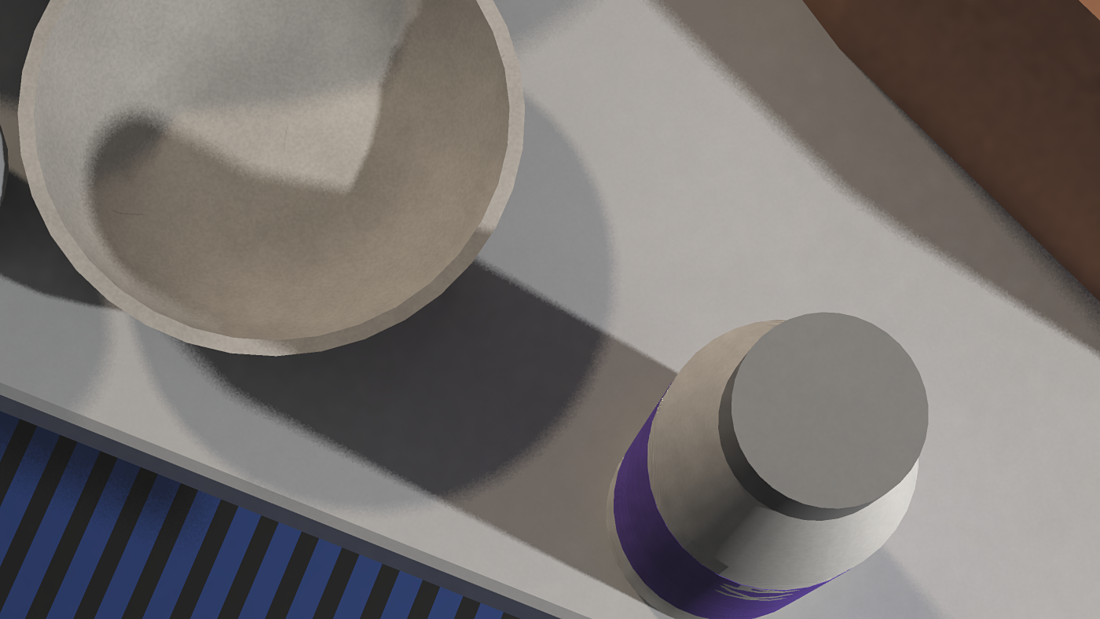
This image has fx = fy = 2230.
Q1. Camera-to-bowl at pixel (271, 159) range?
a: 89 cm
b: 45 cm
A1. b

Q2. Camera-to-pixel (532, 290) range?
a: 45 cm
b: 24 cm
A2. a

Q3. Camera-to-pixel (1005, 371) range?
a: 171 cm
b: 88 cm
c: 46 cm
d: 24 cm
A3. c

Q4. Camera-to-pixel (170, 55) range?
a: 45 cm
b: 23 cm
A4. a

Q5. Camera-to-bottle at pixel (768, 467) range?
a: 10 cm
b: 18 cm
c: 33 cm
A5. c

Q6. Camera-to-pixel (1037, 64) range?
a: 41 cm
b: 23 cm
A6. a

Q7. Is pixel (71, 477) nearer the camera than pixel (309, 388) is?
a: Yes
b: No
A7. b

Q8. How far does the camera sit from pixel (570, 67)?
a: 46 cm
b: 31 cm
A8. a

